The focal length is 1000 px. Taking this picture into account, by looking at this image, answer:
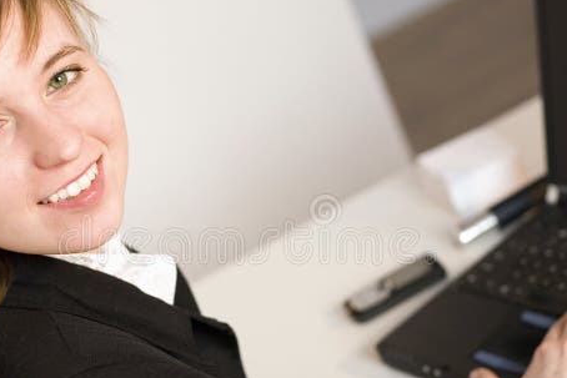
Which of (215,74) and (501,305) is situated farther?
(215,74)

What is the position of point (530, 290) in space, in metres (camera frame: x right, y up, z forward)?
(0.29, -0.12, 1.20)

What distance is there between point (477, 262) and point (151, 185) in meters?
1.12

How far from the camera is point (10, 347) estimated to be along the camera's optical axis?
0.89 m

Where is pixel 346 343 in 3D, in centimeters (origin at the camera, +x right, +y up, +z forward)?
(8, -20, 128)

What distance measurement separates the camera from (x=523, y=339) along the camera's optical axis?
1.13m

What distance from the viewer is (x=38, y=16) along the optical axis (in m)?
0.94

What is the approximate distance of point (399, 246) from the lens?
56.9 inches

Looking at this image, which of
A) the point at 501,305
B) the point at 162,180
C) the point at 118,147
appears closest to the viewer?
the point at 118,147

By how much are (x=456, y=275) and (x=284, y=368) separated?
0.87ft

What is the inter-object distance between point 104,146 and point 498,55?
3.29 m

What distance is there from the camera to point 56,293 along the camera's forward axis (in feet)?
3.12

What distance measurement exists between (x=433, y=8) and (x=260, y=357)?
3785mm

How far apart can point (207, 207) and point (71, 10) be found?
51.6 inches

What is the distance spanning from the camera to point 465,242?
1381mm

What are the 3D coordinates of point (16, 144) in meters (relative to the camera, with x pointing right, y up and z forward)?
(-0.24, 0.04, 0.91)

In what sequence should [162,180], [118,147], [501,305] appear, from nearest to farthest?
[118,147]
[501,305]
[162,180]

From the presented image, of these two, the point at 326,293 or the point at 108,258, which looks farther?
the point at 326,293

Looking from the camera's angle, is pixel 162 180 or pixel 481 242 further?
pixel 162 180

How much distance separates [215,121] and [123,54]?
29 cm

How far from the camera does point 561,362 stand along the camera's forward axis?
100cm

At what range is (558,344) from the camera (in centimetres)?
103

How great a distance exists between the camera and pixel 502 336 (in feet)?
3.77
